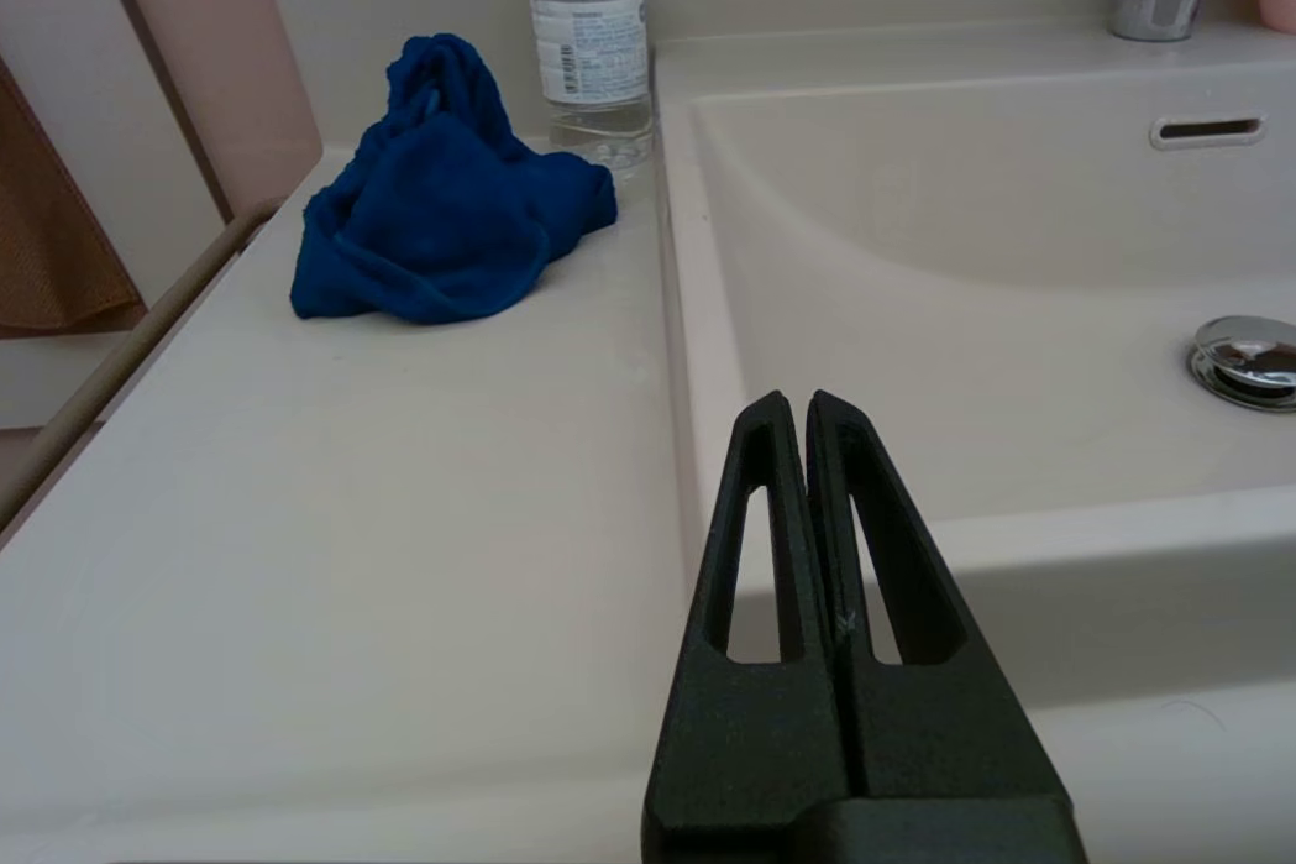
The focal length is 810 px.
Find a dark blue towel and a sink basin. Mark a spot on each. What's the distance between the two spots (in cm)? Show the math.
Dark blue towel: at (444, 220), depth ≈ 35.1 cm
Sink basin: at (965, 255), depth ≈ 46.7 cm
Gap across the image ≈ 26.1 cm
Depth gap = 46.7 - 35.1 = 11.6 cm
Distance = sqrt(gap across the image^2 + depth gap^2) = sqrt(26.1^2 + 11.6^2) = 28.6 cm
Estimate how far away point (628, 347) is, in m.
0.332
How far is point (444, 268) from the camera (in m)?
0.360
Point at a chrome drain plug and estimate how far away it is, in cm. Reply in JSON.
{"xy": [1262, 362], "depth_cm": 41.2}
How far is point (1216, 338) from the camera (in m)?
0.428
